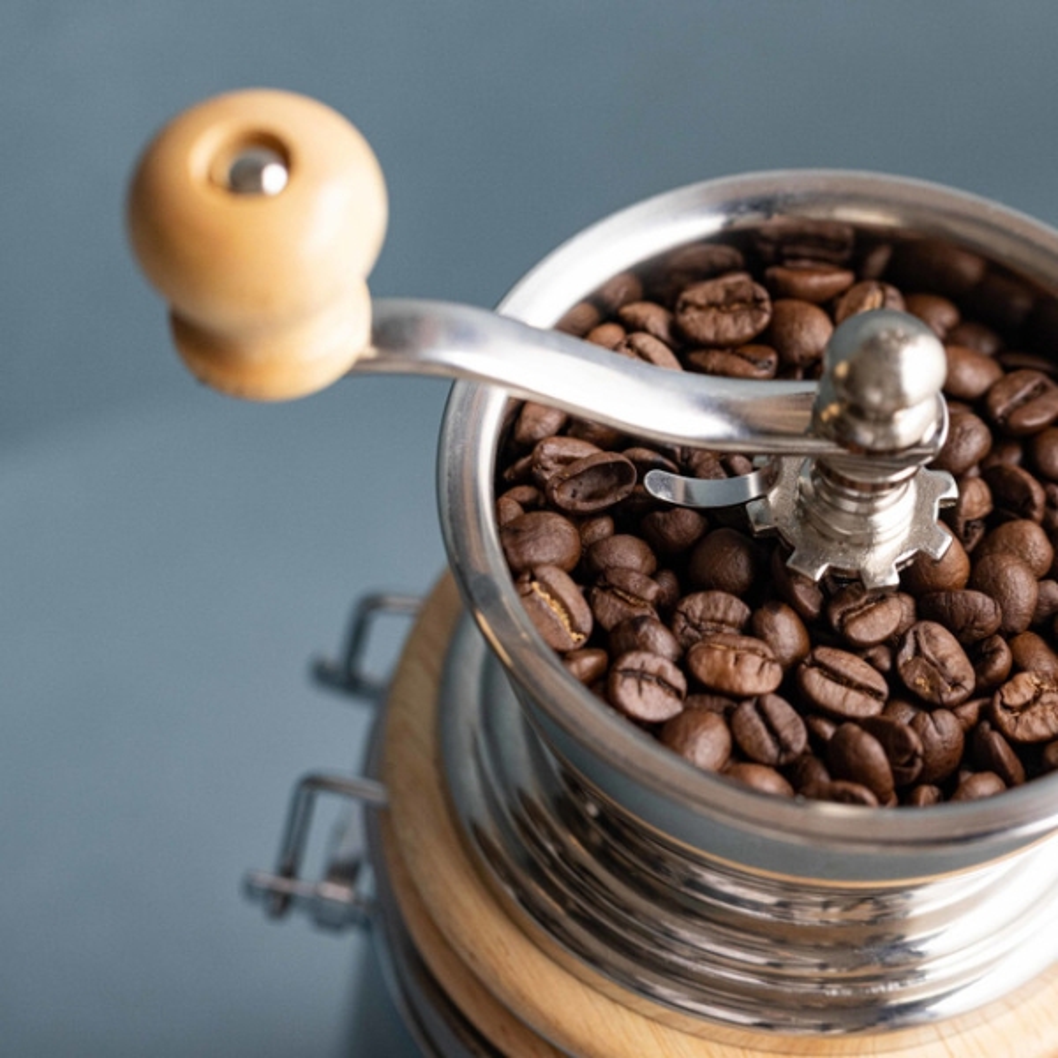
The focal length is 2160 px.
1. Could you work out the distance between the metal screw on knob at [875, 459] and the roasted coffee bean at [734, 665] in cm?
3
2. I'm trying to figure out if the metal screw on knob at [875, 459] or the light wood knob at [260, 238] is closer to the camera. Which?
light wood knob
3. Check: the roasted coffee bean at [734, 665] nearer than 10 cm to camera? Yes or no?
No.
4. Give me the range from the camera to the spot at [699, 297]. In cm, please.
29
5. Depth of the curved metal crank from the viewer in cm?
22
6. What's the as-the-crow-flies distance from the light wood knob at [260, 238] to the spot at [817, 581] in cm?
9
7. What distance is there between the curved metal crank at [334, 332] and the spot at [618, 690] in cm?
6
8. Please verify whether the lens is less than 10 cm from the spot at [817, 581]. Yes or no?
No.
